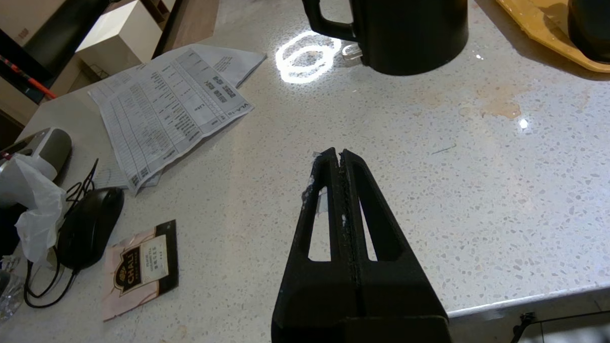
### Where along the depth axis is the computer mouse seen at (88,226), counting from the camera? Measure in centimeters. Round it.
39

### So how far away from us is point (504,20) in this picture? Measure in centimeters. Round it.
40

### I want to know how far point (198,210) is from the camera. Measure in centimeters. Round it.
39

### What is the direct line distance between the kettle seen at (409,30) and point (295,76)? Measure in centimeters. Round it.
18

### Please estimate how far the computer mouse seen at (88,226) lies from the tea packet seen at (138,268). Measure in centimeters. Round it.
9

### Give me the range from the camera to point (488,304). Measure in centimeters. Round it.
24

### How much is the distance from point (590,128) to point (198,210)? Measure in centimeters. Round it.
41

